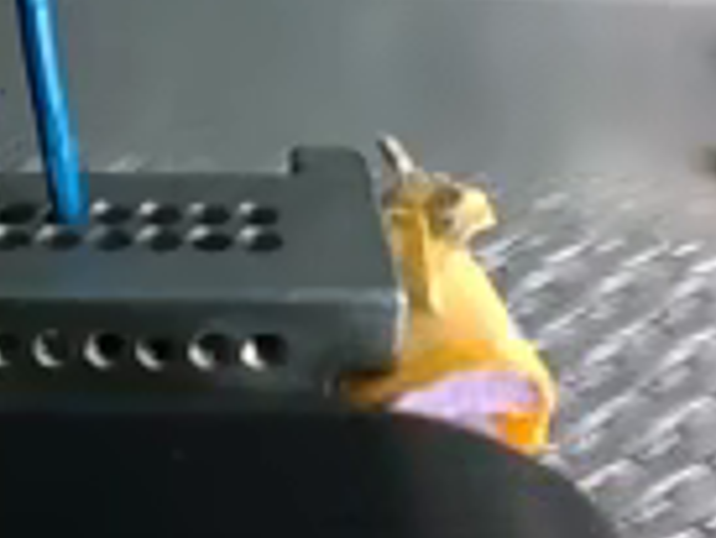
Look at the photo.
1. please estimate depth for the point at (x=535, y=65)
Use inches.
The depth is 17.6 inches.
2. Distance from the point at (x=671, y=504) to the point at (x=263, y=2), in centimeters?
19.2 centimeters
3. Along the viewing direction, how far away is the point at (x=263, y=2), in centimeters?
Around 43.9 centimeters.
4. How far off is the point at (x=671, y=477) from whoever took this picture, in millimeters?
Depth: 487 millimeters.
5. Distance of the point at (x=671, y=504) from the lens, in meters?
I'd say 0.490 meters.
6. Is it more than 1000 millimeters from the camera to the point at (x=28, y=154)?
No.
